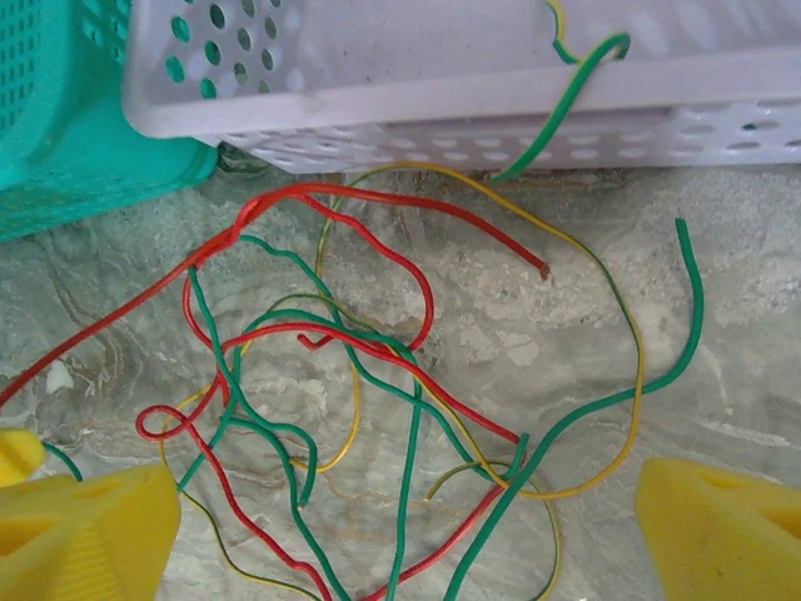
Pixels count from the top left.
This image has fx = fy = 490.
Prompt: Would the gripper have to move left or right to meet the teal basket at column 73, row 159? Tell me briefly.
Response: left

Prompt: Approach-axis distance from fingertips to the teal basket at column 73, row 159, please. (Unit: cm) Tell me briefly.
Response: 9.5 cm.

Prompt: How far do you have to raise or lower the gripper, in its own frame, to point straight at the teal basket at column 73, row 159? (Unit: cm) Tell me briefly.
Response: About 4.6 cm up.

